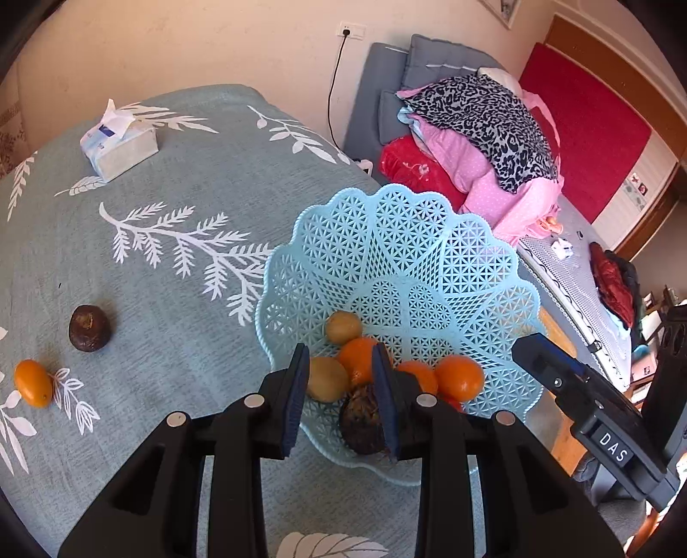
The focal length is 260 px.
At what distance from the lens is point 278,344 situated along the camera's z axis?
0.147 m

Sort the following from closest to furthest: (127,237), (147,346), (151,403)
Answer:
(151,403)
(147,346)
(127,237)

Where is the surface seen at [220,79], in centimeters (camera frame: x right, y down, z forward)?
(-51.4, -87.2, 79.2)

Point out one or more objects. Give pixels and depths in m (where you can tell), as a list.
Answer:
- dark brown fruit [89,329]
- tissue pack [118,148]
- light blue lattice basket [408,241]: 0.233 m
- teal leaf-print tablecloth [180,275]: 0.193 m
- small oval orange fruit [33,382]

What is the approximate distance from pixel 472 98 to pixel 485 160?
0.481 m

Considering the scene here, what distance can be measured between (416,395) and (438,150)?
1360 mm

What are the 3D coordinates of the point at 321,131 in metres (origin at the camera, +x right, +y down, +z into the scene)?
(-0.116, -0.908, 1.396)

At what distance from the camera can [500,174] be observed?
913 millimetres

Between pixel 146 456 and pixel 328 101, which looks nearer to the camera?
pixel 146 456

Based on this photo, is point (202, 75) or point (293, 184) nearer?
point (293, 184)

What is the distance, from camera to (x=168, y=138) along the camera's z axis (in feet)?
0.947

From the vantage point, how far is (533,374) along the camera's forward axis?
0.122 m

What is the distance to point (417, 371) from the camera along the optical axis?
157 millimetres

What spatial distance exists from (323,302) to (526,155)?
1.179 m

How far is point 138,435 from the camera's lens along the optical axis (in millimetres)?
117

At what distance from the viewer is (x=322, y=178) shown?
292mm

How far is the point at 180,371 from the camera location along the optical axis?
0.506 ft

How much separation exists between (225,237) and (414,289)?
17.8cm
